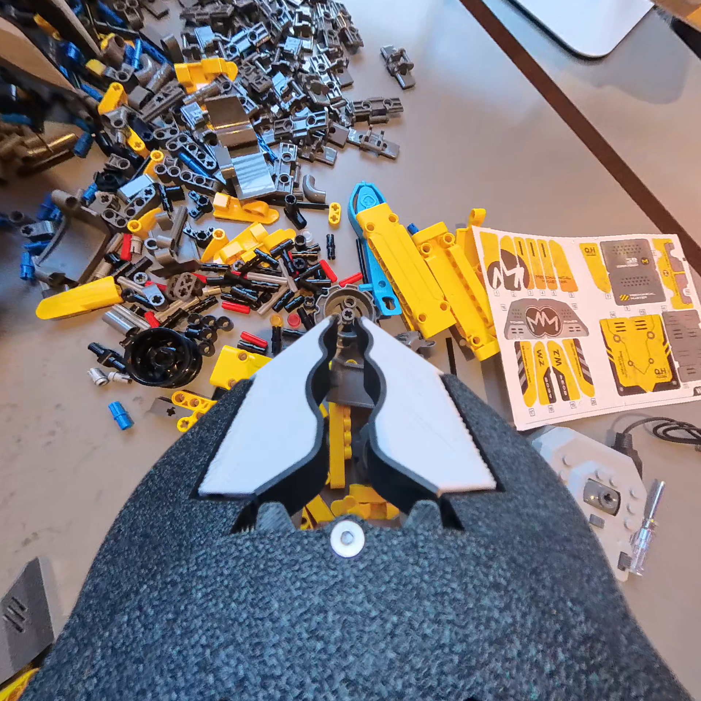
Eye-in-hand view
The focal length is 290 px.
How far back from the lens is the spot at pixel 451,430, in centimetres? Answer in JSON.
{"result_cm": 7.7}
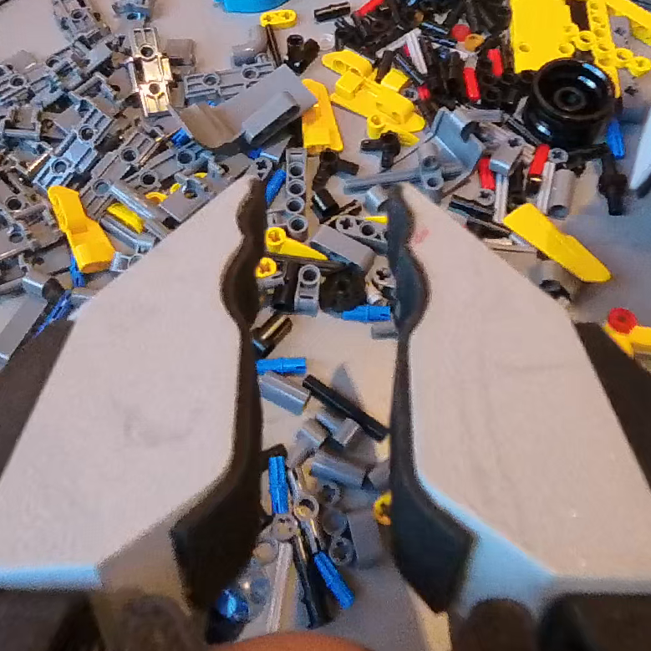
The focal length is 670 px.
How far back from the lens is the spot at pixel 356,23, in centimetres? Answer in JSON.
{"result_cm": 27.2}
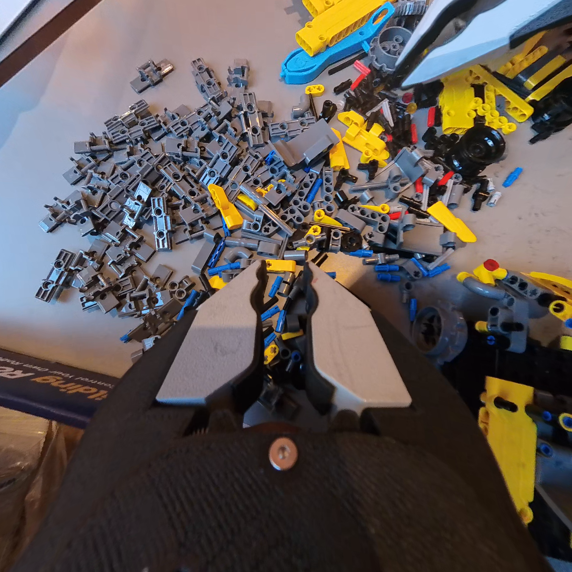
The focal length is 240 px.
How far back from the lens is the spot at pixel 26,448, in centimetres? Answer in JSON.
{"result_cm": 12.4}
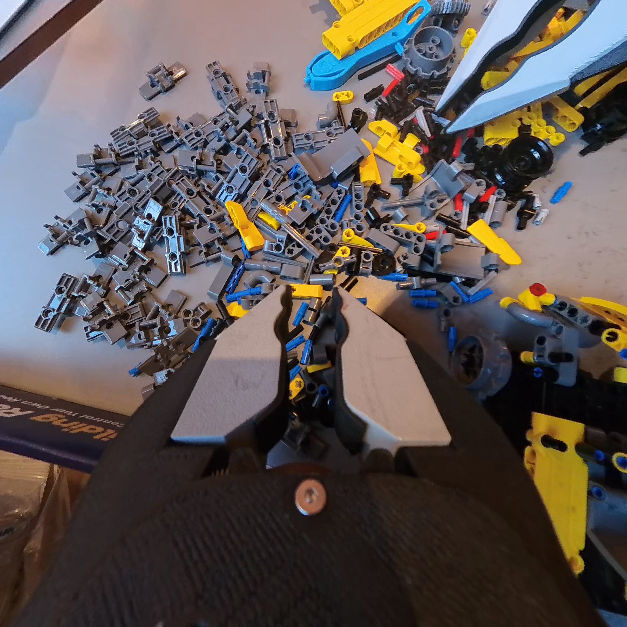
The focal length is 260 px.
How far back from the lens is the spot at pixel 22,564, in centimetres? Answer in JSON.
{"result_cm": 12.1}
